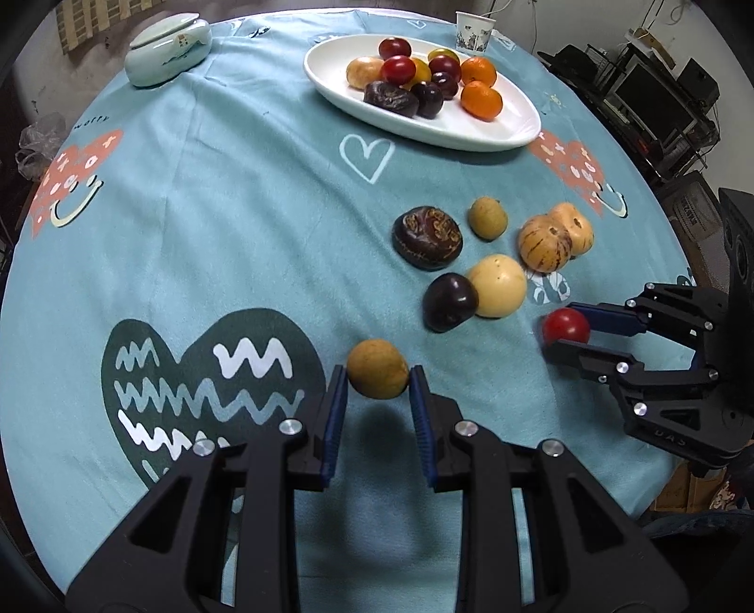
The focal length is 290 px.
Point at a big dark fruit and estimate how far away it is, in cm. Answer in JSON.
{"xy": [451, 299], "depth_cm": 14.2}
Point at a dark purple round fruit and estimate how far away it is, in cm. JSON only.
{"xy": [448, 86], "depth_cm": 23.3}
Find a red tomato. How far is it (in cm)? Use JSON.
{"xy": [564, 324], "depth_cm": 14.6}
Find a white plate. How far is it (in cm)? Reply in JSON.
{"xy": [517, 126], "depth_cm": 24.4}
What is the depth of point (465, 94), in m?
0.229
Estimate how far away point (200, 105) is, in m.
0.202
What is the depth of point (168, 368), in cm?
12.1
